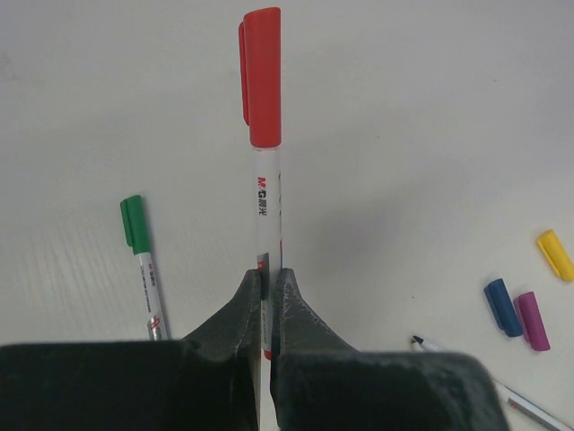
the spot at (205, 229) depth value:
24.7 centimetres
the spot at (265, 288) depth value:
13.6 centimetres
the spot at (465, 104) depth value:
30.4 centimetres
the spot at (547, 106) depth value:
31.6 centimetres
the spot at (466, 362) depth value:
3.4 centimetres
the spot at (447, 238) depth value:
27.1 centimetres
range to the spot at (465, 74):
31.2 centimetres
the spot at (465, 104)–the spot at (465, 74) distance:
3.1 centimetres
